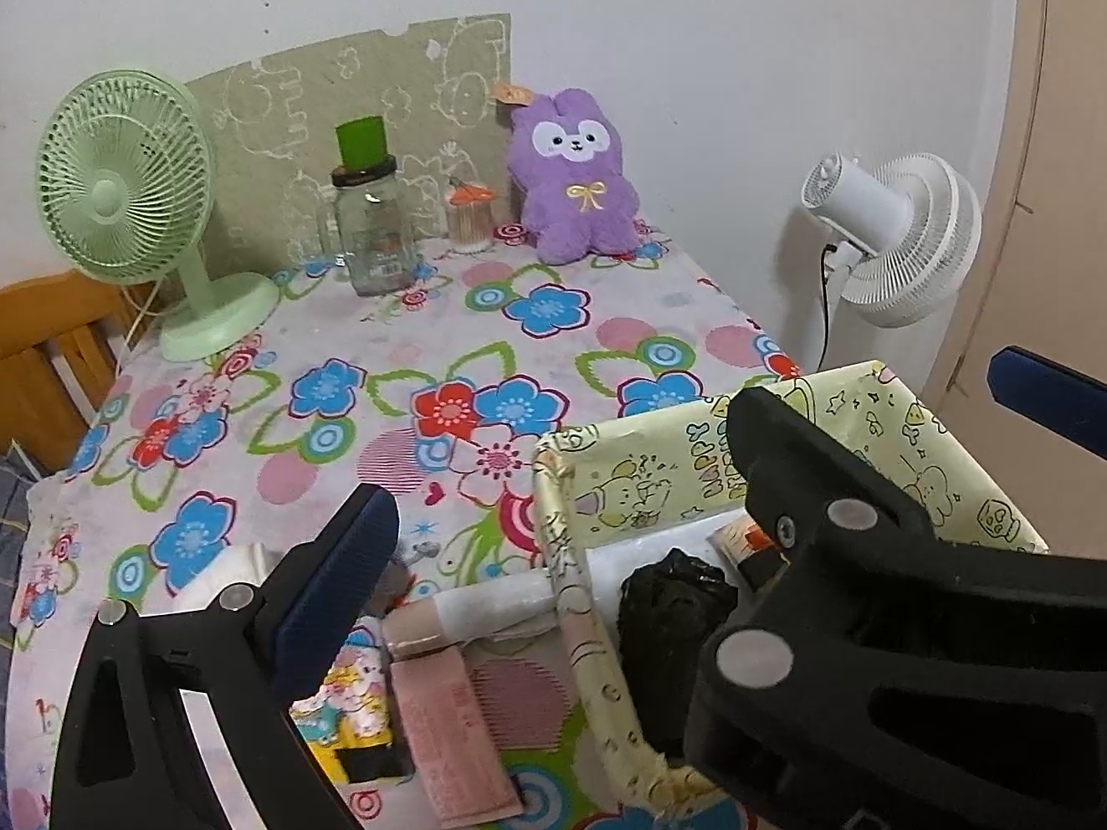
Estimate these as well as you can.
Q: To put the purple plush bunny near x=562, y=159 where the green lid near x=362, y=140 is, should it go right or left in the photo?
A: left
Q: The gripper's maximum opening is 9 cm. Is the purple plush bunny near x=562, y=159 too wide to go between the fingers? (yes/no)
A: yes
